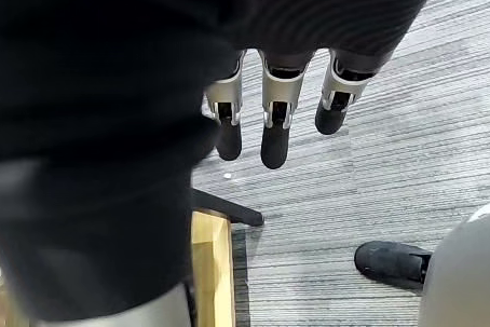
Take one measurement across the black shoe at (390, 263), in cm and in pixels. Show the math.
True size ≈ 6.8 cm
Opposite edges: (386, 284), (395, 242)
Size in pixels = sqrt((395 - 386)^2 + (284 - 242)^2) = 43 px
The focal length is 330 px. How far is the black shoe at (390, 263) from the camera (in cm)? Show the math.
Depth = focal length * true size / size in pixels = 330 * 6.8 / 43 = 52.2 cm
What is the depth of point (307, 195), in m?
0.602
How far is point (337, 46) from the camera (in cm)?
8.6
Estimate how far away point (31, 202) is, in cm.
4.3
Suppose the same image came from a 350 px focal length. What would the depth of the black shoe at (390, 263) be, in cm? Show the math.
Depth = focal length * true size / size in pixels = 350 * 6.8 / 43 = 55.3 cm
